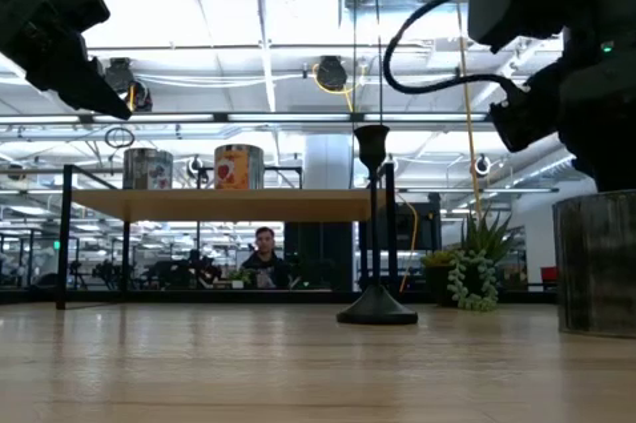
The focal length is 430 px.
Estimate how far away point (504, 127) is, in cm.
36.6
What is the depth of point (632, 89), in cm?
25.8
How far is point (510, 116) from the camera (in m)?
0.349
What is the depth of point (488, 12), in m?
0.333
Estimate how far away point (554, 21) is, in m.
0.327
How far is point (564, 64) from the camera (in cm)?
34.2
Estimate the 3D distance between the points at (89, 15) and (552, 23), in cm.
42.8
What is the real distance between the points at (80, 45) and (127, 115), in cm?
7.6
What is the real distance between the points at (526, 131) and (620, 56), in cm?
7.8
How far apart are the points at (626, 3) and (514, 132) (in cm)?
11.3
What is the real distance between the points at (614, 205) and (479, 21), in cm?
17.4
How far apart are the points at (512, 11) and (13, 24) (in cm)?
38.5
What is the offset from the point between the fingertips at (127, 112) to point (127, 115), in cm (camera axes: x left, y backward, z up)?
0.4, -1.1, 0.0
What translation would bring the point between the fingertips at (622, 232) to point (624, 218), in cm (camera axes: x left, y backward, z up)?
0.7, 1.2, 1.0
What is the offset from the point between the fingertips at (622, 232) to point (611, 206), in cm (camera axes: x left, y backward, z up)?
1.5, 0.9, 1.9
